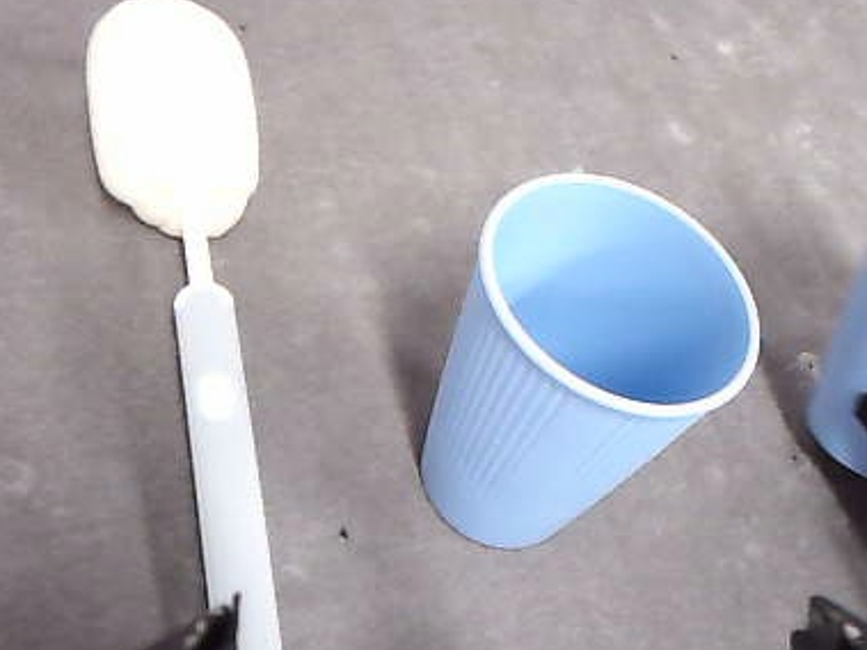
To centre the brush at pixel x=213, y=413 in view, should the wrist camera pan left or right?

left

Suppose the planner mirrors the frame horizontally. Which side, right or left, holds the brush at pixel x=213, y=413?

right

